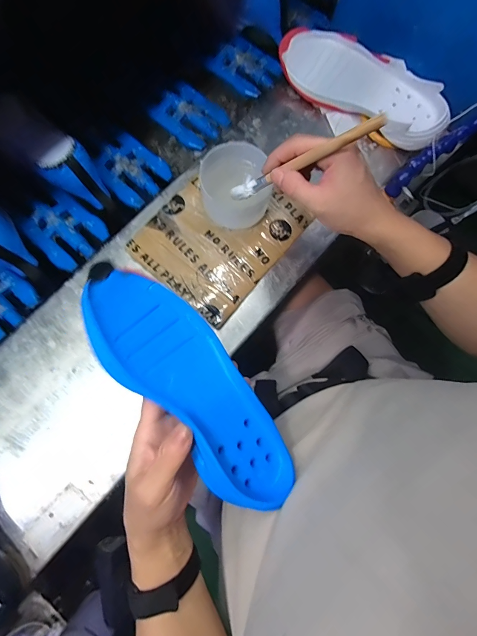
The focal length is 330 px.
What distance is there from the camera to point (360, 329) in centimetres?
60.4

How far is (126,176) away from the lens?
53.6cm

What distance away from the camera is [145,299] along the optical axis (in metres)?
0.30

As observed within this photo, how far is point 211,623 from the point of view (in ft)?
1.08

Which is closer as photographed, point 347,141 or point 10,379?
point 347,141

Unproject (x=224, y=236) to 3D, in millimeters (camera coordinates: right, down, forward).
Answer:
(-21, -118, 479)

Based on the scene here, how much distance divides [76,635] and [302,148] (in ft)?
2.20

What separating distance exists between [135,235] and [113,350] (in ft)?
0.83

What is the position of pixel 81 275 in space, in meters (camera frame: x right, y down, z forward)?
(-0.220, -0.060, 0.464)

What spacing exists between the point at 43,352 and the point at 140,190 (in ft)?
0.93

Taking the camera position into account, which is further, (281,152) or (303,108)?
(303,108)

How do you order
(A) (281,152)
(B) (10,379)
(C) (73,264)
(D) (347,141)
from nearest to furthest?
(D) (347,141), (A) (281,152), (B) (10,379), (C) (73,264)

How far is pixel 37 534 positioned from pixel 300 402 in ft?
1.19

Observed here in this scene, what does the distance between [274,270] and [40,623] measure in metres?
0.56

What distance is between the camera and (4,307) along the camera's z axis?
1.572ft

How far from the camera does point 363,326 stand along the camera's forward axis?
0.60 meters

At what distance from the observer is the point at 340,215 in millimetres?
330

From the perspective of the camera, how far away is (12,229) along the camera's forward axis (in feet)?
1.49

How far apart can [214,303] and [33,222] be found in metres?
0.32

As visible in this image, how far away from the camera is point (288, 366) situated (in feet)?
1.98

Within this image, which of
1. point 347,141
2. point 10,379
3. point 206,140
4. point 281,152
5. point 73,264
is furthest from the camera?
point 206,140

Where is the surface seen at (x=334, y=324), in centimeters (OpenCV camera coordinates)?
(17.9, 1.2, 61.7)

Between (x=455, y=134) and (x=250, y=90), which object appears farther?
(x=250, y=90)
